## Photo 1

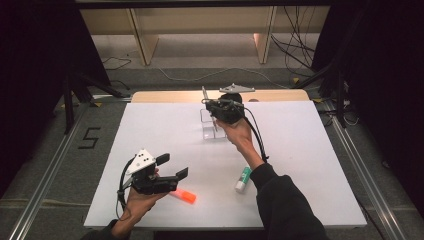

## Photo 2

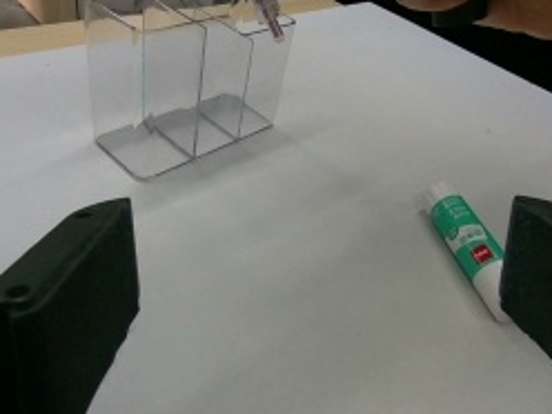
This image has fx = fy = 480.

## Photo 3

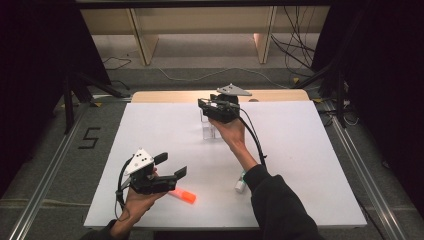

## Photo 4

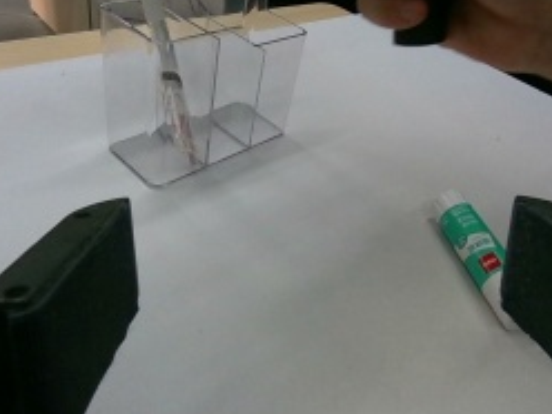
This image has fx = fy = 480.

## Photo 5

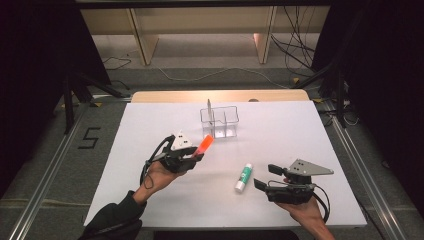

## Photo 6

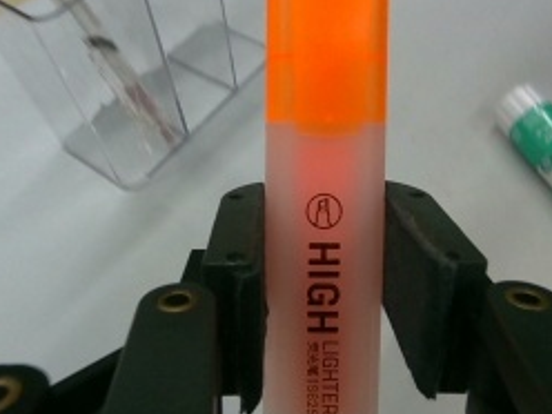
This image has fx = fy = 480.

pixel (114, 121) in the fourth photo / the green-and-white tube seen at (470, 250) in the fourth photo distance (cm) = 24.0
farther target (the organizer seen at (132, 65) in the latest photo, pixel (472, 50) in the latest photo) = pixel (472, 50) in the latest photo
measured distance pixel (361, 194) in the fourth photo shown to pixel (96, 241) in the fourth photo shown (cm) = 28.1
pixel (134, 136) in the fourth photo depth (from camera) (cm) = 30.5
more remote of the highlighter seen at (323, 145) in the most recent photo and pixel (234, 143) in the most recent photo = pixel (234, 143) in the most recent photo
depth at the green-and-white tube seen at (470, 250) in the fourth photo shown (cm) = 29.2
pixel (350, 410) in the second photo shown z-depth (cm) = 21.9
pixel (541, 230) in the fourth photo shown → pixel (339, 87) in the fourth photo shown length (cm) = 41.5
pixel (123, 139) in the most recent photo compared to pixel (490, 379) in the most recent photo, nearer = pixel (490, 379) in the most recent photo
